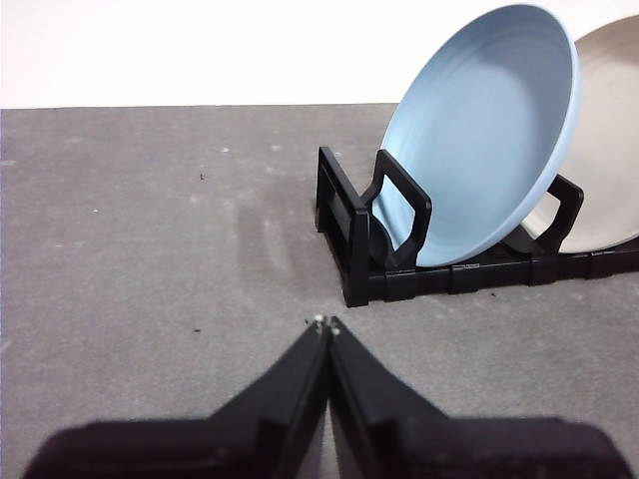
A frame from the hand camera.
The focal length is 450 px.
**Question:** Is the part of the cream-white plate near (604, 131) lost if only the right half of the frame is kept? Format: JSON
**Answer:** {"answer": "no"}

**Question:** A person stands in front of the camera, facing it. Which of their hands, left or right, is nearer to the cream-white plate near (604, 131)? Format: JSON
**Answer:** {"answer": "left"}

